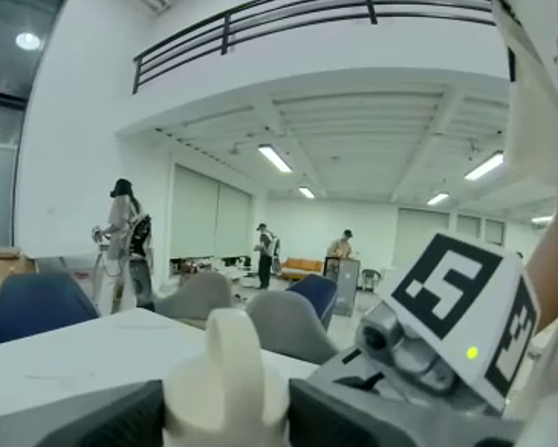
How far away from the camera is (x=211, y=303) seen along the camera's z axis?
1.10 m

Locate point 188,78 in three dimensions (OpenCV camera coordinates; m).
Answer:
(-0.936, -1.695, 2.365)

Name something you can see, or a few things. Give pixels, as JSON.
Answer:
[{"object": "container", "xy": [220, 381]}]

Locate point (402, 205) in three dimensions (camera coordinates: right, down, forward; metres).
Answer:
(2.960, -0.483, 5.485)

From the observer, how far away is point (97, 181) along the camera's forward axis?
8.051 ft

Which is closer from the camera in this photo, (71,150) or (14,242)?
(14,242)

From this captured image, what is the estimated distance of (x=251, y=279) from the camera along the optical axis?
17.390 ft

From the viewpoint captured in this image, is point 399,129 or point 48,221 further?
point 399,129

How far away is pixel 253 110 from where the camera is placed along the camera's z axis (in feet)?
9.59

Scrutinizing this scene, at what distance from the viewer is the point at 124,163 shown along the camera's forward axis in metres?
2.87

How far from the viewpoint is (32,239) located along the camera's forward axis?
1.64 metres

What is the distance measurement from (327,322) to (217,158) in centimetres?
458.0

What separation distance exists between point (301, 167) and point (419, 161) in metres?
2.15

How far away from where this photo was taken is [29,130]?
161.0cm

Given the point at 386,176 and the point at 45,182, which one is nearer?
the point at 45,182

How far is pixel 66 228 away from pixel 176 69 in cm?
243.0

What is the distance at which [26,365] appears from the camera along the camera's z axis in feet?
0.62

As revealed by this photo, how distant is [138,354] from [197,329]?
0.17 meters
